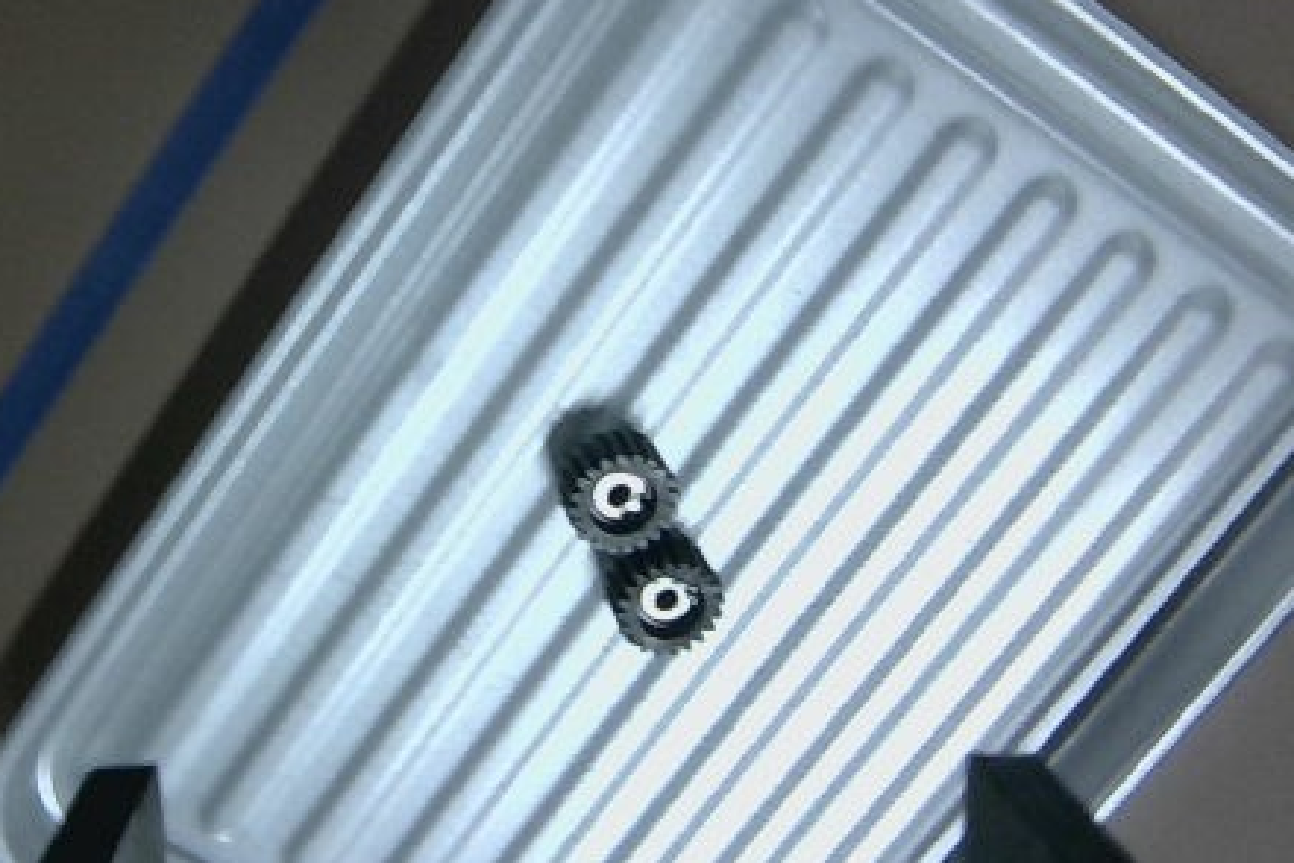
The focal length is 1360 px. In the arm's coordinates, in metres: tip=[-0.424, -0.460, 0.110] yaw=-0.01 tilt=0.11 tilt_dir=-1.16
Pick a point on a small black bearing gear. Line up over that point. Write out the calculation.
Small black bearing gear: at (661, 591)
Spot straight below the gripper: (491, 484)
Error right in the image ≈ 0.033 m
Error up in the image ≈ -0.022 m
Image right, in the arm's axes = (cos(yaw), sin(yaw)) = (cos(-0.01), sin(-0.01)) = (1.000, -0.010)
Image up, in the arm's axes = (-sin(yaw), cos(yaw)) = (0.010, 1.000)
Move = error right × image right + error up × image up = 0.033 × (1.000, -0.010) + (-0.022) × (0.010, 1.000) = (0.033, -0.022) m
New position = tip + move = (-0.424, -0.460) + (0.033, -0.022) = (-0.391, -0.482) m
Distance to move = √(0.033² + (-0.022)²) = 0.040 m
Lined up before the move (within 0.02 m)? 0.040 ≥ 0.02, so no
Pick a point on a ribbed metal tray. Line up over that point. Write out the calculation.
Ribbed metal tray: at (993, 341)
Spot straight below the gripper: (491, 484)
Error right in the image ≈ 0.098 m
Error up in the image ≈ 0.026 m
Image right, in the arm's axes = (cos(yaw), sin(yaw)) = (cos(-0.01), sin(-0.01)) = (1.000, -0.010)
Image up, in the arm's axes = (-sin(yaw), cos(yaw)) = (0.010, 1.000)
Move = error right × image right + error up × image up = 0.098 × (1.000, -0.010) + 0.026 × (0.010, 1.000) = (0.098, 0.025) m
New position = tip + move = (-0.424, -0.460) + (0.098, 0.025) = (-0.326, -0.435) m
Distance to move = √(0.098² + 0.025²) = 0.101 m
Lined up before the move (within 0.02 m)? 0.101 ≥ 0.02, so no
